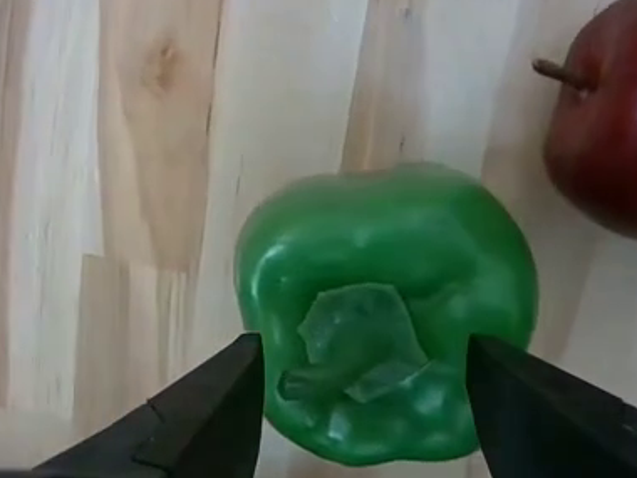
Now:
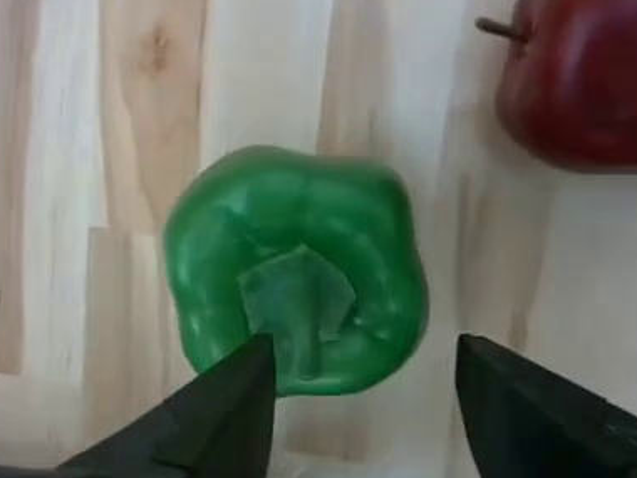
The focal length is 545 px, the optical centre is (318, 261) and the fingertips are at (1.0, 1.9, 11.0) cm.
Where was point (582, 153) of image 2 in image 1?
out of view
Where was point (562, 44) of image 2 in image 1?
out of view
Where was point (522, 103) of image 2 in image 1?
[581, 160]
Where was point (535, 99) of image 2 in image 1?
[599, 159]
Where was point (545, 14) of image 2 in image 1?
[617, 63]
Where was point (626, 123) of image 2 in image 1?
out of view
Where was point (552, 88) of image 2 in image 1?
[621, 149]
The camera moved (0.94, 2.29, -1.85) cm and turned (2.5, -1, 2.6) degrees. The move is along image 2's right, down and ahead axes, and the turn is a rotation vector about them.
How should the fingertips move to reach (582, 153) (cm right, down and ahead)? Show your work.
Same point in image 1: out of view, so can't triangulate
Depth ≈ 14.9 cm
Right of the camera = (x − centre x) × depth / focal length = (582 − 318) × 14.9 / 545 = 7.2 cm
Down from the camera = (y − centre y) × depth / focal length = (153 − 261) × 14.9 / 545 = -3.0 cm
From the fingertips = (right, down, depth) − fingertips = (7.2, -3.0, 14.9) − (1.0, 1.9, 11.0) = (6.2, -4.9, 3.9) cm
Between the fingers? no
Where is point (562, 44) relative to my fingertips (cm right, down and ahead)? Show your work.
Same point in image 1: out of view, so can't triangulate
Depth ≈ 14.2 cm
Right of the camera = (x − centre x) × depth / focal length = (562 − 318) × 14.2 / 545 = 6.4 cm
Down from the camera = (y − centre y) × depth / focal length = (44 − 261) × 14.2 / 545 = -5.7 cm
From the fingertips = (right, down, depth) − fingertips = (6.4, -5.7, 14.2) − (1.0, 1.9, 11.0) = (5.4, -7.6, 3.2) cm
Between the fingers? no
